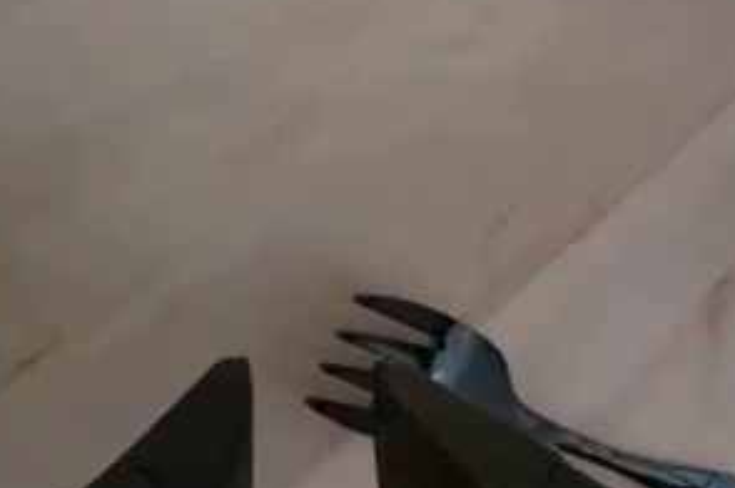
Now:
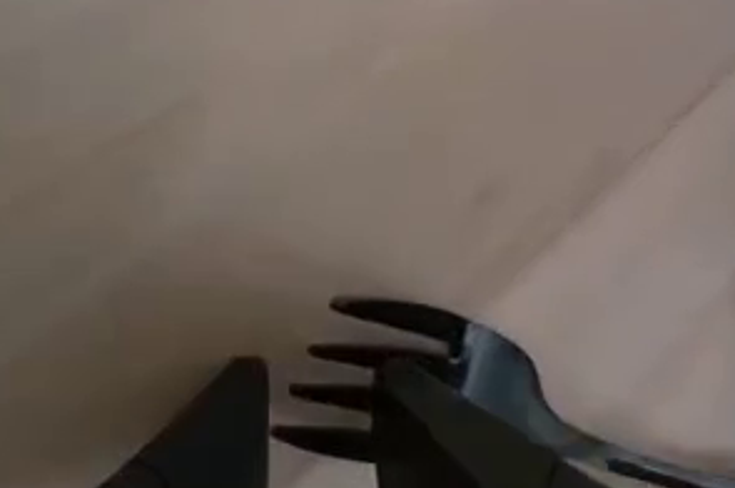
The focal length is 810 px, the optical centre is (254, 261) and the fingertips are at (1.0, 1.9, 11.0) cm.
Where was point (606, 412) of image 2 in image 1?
[582, 416]
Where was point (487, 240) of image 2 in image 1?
[491, 262]
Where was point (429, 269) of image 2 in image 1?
[448, 282]
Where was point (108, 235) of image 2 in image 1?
[220, 226]
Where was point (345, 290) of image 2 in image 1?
[372, 288]
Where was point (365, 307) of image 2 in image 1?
[380, 302]
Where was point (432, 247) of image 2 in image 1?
[449, 264]
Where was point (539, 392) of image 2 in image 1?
[509, 384]
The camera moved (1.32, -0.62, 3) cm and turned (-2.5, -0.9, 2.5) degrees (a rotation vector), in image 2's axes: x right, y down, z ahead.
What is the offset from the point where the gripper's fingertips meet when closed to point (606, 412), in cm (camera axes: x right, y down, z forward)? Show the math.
Match in image 1: (582, 416)
Lens distortion: small
With the camera's turn undone = (582, 416) rotated by (2.5, 0.9, -2.5) degrees = (600, 366)
Parallax in y = 366 - 412 = -46 px
Pixels from centre = 366 - 261 = 105 px
Depth = (focal length * move down - pixels from centre * move ahead) / parallax = (810 * (-0.62) - 105 * 3) / (-46) = (-502.2 - 315) / (-46) = -817.2 / (-46) = 17.8 cm
Right of the camera = (x - centre x) * depth / focal length = (606 - 254) * 17.8 / 810 = 7.7 cm
Down from the camera = (y - centre y) * depth / focal length = (412 - 261) * 17.8 / 810 = 3.3 cm
Offset = (right, down, depth) - fingertips = (7.7, 3.3, 17.8) - (1.0, 1.9, 11.0) = (6.7, 1.4, 6.8) cm
If I closed now, would that point be between the fingertips? no
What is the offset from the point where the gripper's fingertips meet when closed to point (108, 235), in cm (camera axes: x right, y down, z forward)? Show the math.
Match in image 1: (220, 226)
Lens distortion: small
With the camera's turn undone = (220, 226) rotated by (2.5, 0.9, -2.5) degrees = (230, 192)
Parallax in x = 230 - 108 = 122 px
Pixels from centre = 230 - 254 = -24 px
Depth = (focal length * move right - pixels from centre * move ahead) / parallax = (810 * 1.32 - (-24) * 3) / 122 = (1069.2 - (-72)) / 122 = 1141.2 / 122 = 9.4 cm
Right of the camera = (x - centre x) * depth / focal length = (108 - 254) * 9.4 / 810 = -1.7 cm
Down from the camera = (y - centre y) * depth / focal length = (235 - 261) * 9.4 / 810 = -0.3 cm
Offset = (right, down, depth) - fingertips = (-1.7, -0.3, 9.4) - (1.0, 1.9, 11.0) = (-2.7, -2.2, -1.6) cm
If I closed now, would that point be between the fingertips? no
